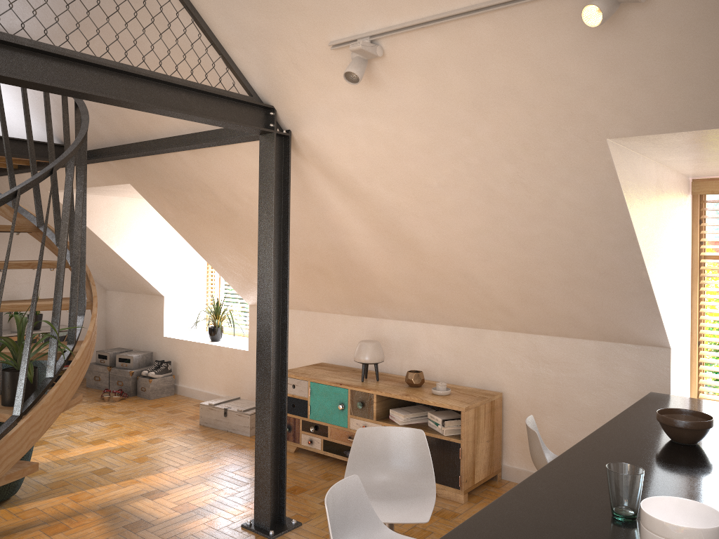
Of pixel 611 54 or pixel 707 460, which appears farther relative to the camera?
pixel 611 54

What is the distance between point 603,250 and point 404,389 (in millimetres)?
1881

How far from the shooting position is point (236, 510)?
3.95m

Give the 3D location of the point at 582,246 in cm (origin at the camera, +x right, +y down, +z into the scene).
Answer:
(125, 2, 347)

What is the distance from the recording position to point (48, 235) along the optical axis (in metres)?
4.08

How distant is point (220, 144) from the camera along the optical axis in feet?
13.4

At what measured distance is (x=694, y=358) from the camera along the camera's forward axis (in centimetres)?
433

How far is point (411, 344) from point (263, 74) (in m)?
2.58

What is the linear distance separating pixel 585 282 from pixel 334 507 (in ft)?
7.40

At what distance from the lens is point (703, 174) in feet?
13.4

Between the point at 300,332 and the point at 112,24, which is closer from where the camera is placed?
the point at 112,24

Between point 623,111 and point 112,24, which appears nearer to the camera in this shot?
point 623,111

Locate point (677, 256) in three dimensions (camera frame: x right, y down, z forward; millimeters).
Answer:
(2039, 86, 3993)

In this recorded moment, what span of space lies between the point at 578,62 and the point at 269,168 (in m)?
1.83

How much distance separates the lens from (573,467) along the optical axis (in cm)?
220

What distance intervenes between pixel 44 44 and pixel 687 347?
4.23 meters

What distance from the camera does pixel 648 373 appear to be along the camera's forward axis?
396 cm

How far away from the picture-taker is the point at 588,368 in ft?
13.7

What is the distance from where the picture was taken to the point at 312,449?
494 cm

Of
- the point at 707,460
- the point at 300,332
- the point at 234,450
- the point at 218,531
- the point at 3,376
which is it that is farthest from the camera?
the point at 300,332

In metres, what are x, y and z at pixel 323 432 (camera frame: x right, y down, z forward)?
(-0.28, 1.48, 4.87)

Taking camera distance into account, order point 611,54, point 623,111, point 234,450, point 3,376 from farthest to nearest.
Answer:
point 234,450
point 3,376
point 623,111
point 611,54

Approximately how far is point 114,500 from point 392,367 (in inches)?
89.9
